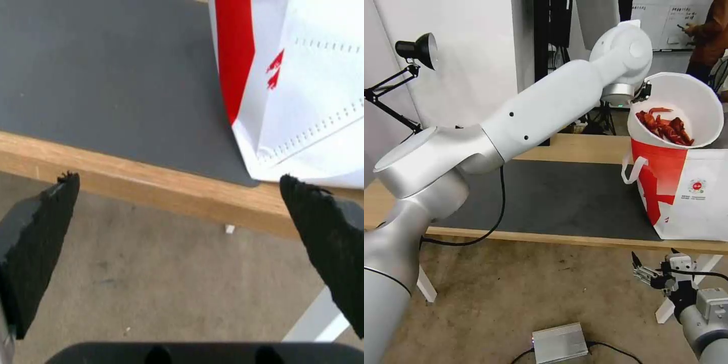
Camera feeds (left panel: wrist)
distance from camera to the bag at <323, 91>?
Estimated at 20.0 centimetres.

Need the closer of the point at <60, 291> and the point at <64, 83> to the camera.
The point at <64, 83>.

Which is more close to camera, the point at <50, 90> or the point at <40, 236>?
The nearer one is the point at <40, 236>.

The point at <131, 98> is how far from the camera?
The point at <131, 98> sits about 28.9 centimetres away.

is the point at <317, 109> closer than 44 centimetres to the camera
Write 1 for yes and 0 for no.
1

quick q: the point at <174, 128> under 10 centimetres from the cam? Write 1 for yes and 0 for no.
0

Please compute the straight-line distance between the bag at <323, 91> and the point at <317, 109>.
roughly 1.2 centimetres

